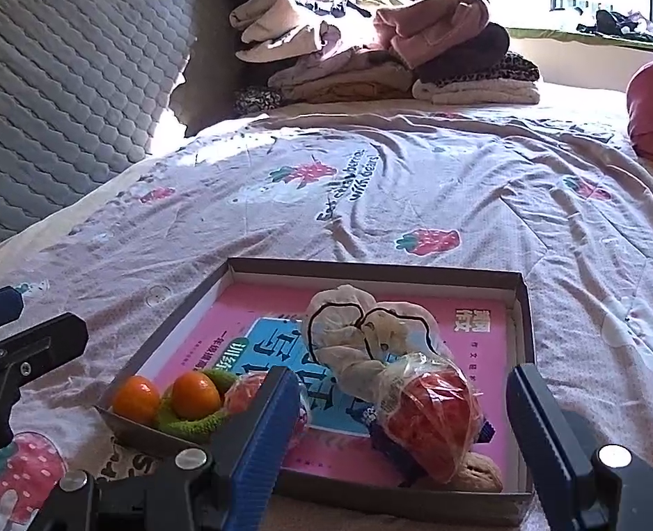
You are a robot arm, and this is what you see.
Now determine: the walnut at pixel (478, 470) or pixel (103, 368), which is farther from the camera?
pixel (103, 368)
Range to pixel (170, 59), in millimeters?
1105 millimeters
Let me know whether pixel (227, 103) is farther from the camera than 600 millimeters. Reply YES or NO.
YES
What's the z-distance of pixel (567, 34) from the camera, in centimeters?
214.3 centimeters
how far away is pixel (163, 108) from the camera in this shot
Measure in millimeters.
1099 millimeters
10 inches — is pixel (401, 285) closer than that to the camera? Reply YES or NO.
NO
